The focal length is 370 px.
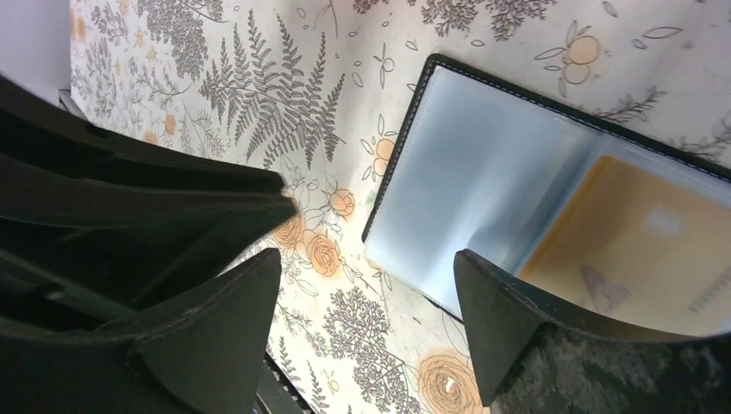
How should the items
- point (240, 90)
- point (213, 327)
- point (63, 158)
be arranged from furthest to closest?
point (240, 90) > point (63, 158) > point (213, 327)

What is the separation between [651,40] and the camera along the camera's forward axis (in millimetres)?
120

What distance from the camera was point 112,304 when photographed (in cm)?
13.5

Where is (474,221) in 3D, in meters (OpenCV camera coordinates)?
(0.046, 0.004, 0.164)

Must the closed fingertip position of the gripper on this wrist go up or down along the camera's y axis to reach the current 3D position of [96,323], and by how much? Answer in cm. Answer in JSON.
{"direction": "down", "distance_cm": 2.4}

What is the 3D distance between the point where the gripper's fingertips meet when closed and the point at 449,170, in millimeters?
56

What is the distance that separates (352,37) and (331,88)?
0.029 m

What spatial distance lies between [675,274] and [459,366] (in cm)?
10.3

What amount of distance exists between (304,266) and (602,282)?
0.174 m

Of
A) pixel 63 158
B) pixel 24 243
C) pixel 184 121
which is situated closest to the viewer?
pixel 24 243

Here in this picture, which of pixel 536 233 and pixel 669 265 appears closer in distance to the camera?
pixel 669 265

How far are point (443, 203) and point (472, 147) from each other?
29mm

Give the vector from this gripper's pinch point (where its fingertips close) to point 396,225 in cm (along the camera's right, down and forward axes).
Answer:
(1.5, -1.1, 4.3)

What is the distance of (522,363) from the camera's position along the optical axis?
8.3 cm

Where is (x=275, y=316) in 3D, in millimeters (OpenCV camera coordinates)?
(-70, 79, 280)

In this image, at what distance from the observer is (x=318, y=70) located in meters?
0.214

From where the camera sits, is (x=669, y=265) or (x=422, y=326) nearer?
(x=669, y=265)

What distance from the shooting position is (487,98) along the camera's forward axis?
15.6 cm

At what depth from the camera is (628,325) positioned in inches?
2.88

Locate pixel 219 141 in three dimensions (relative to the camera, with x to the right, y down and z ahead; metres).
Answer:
(-0.117, -0.055, 0.291)

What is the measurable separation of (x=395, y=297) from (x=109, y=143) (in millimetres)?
149

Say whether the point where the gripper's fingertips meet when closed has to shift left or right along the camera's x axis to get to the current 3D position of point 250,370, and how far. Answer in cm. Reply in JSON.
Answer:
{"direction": "left", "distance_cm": 3.5}

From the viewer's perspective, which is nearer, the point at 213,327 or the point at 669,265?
the point at 213,327

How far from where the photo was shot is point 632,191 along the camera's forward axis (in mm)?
121

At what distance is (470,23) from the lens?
156 millimetres

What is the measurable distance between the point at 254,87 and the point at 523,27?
177mm

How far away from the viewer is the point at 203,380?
81 mm
